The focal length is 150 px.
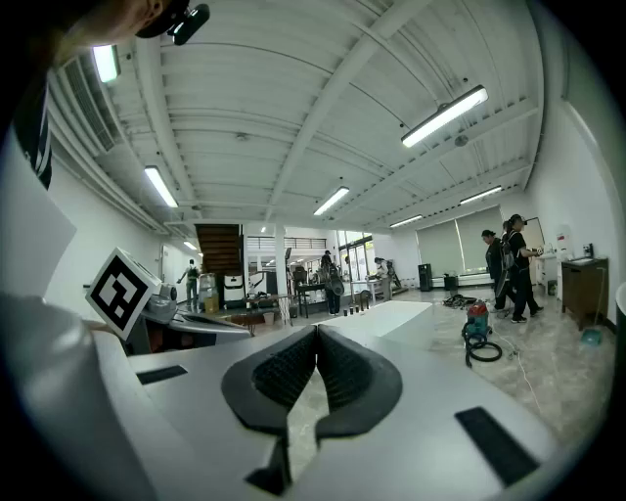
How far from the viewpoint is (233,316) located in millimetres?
3163
